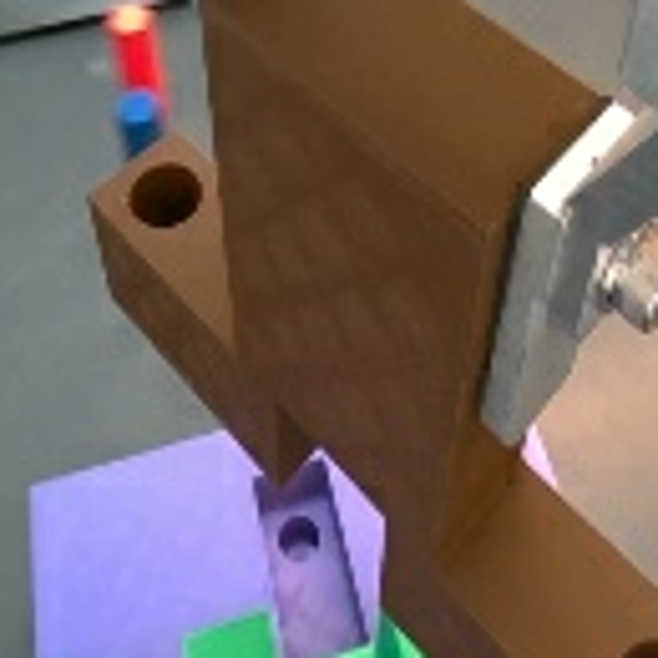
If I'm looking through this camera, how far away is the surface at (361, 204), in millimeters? 135mm
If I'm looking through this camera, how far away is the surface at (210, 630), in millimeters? 260mm
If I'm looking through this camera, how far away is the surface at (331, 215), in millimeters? 143mm
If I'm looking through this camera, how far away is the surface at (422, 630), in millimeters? 191mm
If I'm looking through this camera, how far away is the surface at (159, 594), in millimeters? 326mm
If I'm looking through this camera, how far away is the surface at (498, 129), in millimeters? 127mm
